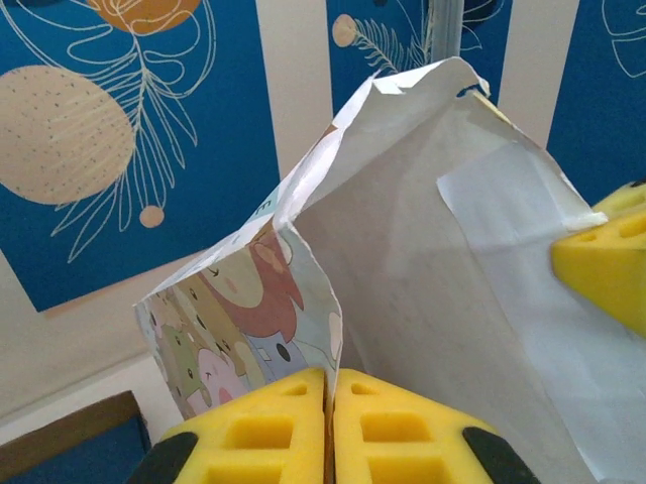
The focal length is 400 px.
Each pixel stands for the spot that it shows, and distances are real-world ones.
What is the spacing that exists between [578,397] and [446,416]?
0.131 m

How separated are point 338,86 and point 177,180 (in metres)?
0.329

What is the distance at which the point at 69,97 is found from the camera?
492mm

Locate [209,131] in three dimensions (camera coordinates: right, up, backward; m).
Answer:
(-0.176, 0.169, -0.610)

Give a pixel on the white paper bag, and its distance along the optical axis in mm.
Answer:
(434,304), 195 mm

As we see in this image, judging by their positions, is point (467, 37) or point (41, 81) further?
point (467, 37)

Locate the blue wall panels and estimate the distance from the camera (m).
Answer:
(152, 132), 0.564 m

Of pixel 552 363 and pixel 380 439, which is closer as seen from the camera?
pixel 380 439

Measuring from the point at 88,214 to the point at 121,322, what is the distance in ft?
0.632

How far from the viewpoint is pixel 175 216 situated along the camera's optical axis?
631 millimetres

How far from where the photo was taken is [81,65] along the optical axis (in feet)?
1.595

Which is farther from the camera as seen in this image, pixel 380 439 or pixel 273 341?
pixel 273 341

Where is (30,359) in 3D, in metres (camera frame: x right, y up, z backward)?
(-0.437, -0.176, -0.586)

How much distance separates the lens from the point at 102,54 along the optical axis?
495 millimetres

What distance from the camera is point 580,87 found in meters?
0.642

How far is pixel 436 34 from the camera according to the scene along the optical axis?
2.572 ft

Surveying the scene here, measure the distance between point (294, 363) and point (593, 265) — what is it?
10.4cm

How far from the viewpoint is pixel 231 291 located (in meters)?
0.117

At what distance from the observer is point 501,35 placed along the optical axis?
71.6 centimetres
